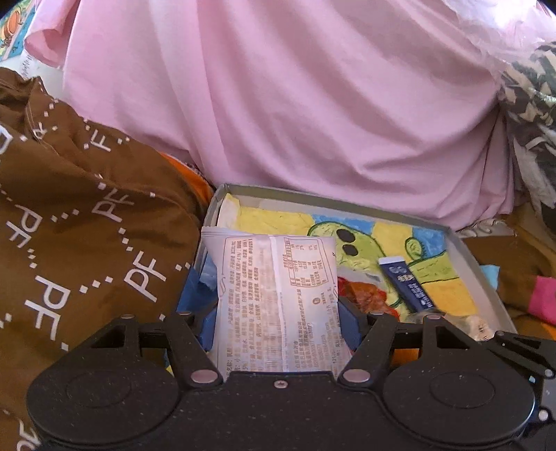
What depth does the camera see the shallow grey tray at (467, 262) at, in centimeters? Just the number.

31

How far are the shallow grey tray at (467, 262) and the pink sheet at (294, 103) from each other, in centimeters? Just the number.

32

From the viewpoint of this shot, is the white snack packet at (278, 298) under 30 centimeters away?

yes

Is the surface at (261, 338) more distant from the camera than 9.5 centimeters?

yes

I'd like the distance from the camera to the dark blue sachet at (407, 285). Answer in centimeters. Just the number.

27

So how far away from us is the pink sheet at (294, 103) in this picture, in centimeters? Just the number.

29

